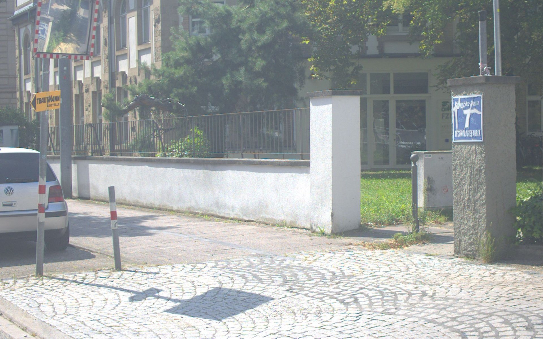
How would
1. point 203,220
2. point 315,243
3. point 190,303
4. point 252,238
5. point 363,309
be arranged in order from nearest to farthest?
point 363,309
point 190,303
point 315,243
point 252,238
point 203,220

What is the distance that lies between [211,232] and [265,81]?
1248cm

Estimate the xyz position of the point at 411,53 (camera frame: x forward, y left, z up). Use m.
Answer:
(34.02, -4.96, 3.94)

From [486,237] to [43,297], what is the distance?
461 centimetres

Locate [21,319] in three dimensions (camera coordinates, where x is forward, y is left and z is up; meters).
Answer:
(8.46, 2.17, -1.33)

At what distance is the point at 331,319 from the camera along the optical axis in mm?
8005

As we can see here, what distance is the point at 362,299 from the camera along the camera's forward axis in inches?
337

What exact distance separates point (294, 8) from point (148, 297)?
19408 mm

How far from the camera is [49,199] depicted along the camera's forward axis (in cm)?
1228

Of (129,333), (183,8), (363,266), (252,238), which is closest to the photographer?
(129,333)

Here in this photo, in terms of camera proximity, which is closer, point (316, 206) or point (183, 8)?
point (316, 206)

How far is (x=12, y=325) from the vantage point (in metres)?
8.17

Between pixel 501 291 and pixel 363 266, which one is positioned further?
pixel 363 266

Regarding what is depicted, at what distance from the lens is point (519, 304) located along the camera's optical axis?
8.08m

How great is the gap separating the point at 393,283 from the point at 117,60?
30939 millimetres

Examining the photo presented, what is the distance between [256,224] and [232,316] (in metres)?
6.78

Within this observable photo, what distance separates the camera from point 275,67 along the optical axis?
26.4m

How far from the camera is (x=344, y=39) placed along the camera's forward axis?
29538 millimetres

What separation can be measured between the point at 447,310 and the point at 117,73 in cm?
3214

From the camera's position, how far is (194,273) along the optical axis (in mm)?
10434

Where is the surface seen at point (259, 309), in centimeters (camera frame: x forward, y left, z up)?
(849, 9, -125)

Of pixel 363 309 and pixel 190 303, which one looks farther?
pixel 190 303

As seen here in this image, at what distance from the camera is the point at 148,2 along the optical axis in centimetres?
3612
